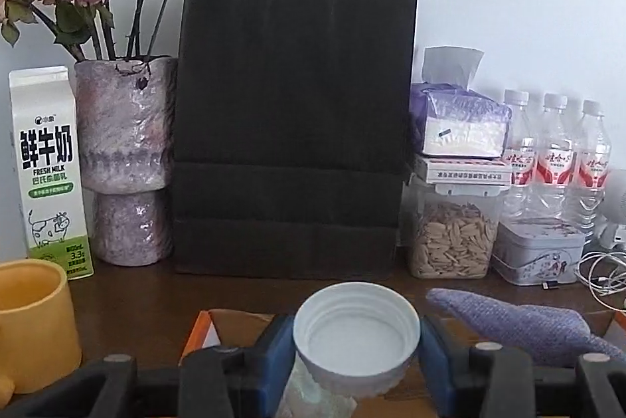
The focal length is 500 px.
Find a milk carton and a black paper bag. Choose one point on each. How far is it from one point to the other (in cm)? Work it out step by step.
Milk carton: at (42, 98), depth ≈ 42.9 cm
Black paper bag: at (293, 78), depth ≈ 51.0 cm
Offset in the image plane ≈ 25.8 cm
Depth offset = 51.0 − 42.9 = 8.1 cm
Total distance = √(offset in the image plane² + depth offset²) = √(25.8² + 8.1²) = 27.0 cm
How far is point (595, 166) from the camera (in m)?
0.643
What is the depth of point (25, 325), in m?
0.291
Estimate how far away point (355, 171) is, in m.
0.537
